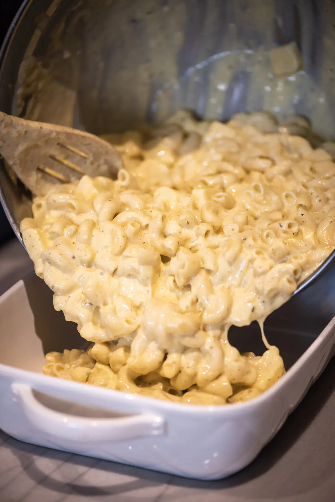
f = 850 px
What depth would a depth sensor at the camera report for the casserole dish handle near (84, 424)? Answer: 65.4 cm.
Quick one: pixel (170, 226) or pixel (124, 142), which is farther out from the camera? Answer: Pixel (124, 142) is farther.
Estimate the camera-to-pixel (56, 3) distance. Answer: Around 82.0 cm.
